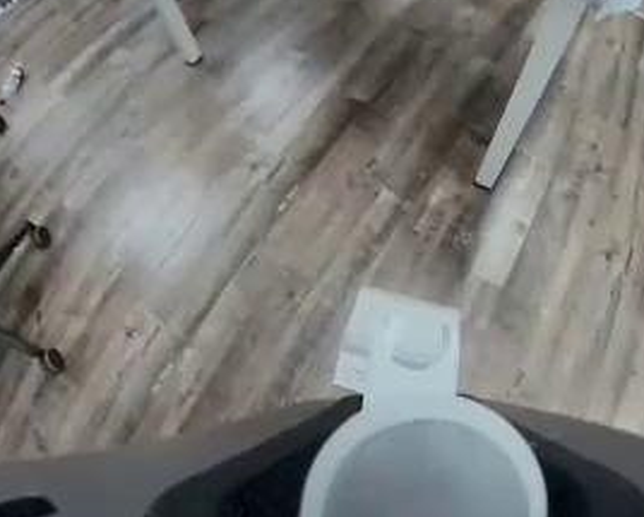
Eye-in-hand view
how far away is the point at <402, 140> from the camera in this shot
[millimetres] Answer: 973 millimetres.
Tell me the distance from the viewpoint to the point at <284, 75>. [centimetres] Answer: 112 centimetres.
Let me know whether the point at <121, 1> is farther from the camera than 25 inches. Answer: Yes.
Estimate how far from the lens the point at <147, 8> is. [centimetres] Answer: 139 centimetres.
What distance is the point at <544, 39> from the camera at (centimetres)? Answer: 43 centimetres.
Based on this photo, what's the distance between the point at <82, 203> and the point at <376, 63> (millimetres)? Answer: 1029 millimetres.
